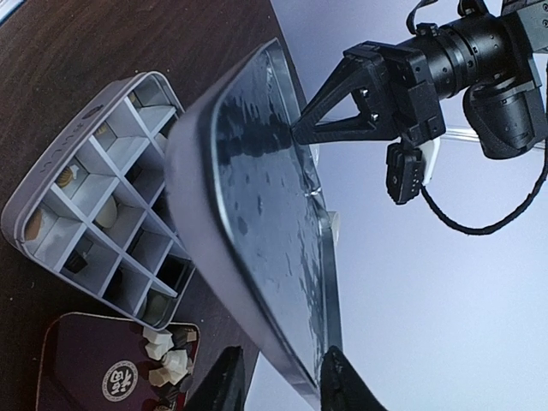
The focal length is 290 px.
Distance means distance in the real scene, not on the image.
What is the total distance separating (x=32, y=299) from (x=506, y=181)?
100.7 cm

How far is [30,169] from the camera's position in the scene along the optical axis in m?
0.17

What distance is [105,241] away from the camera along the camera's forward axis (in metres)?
0.20

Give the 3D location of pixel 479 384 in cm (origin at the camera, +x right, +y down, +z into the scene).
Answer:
(47.5, 42.9, 47.8)

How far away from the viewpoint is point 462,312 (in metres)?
0.57

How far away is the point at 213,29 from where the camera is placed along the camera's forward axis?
1.165 feet

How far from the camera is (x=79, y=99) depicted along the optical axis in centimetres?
20.0

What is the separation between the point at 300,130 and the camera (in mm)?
214

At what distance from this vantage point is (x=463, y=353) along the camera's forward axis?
1.730ft

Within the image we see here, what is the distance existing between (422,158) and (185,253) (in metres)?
0.25

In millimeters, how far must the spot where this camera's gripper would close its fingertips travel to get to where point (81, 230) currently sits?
167

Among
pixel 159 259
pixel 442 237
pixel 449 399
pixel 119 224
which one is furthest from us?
pixel 442 237

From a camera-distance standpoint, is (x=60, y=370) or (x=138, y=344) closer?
(x=60, y=370)

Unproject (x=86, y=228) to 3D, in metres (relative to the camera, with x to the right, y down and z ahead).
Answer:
(-0.139, 0.018, 0.179)

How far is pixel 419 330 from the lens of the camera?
1.921 feet

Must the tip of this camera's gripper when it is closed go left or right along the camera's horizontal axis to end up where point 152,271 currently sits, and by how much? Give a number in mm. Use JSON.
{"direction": "left", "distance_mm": 119}

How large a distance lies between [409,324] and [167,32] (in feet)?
2.39

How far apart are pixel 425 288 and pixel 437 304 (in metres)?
0.05

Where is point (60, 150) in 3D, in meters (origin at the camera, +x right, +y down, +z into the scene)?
(-0.158, -0.039, 0.167)

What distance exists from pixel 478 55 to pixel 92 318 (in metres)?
0.41

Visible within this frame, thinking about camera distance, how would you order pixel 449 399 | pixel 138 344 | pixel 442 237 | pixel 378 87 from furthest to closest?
pixel 442 237 > pixel 449 399 > pixel 138 344 > pixel 378 87

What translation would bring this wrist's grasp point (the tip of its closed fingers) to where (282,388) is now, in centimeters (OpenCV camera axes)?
(1.0, 39.0, 51.1)

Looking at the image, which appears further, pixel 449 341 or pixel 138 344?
pixel 449 341

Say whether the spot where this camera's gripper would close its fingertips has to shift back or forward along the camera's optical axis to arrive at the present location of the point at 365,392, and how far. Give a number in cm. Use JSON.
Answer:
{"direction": "back", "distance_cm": 3.1}

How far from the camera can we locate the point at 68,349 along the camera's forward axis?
198mm

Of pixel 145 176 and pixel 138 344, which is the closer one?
pixel 145 176

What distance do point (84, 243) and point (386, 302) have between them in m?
0.64
